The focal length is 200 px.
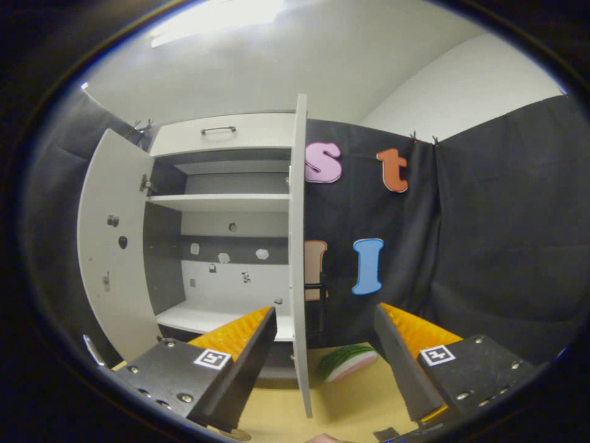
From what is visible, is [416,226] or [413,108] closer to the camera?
[416,226]

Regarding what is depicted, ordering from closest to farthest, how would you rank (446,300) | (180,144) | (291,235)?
(291,235)
(180,144)
(446,300)

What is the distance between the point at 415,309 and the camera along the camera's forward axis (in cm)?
88.5

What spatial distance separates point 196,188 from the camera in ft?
2.582

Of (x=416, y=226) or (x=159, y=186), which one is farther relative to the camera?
(x=416, y=226)

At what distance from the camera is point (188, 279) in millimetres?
761

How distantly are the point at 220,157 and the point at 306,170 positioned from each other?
414 mm

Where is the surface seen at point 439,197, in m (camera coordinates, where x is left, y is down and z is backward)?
(-0.847, -0.168, -0.932)

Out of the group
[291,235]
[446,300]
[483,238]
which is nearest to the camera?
[291,235]

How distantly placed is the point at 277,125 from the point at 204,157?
26.3cm

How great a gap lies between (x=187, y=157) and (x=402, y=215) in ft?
3.339

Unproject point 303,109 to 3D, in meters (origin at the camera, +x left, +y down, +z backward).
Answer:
(-0.008, -0.212, -0.283)

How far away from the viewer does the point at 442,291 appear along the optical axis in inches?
31.48

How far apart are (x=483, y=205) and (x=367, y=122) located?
2.061 metres

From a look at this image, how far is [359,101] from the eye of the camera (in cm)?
191.7

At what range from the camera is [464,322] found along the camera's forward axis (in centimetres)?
59.1

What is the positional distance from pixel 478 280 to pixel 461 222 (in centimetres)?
36.4

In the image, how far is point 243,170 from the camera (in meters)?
0.758

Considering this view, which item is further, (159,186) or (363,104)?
(363,104)

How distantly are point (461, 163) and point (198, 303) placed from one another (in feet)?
5.134

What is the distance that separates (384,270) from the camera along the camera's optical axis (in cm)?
89.4

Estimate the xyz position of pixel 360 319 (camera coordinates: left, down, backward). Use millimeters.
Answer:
(-322, 576, -861)

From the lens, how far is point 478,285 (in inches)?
23.06
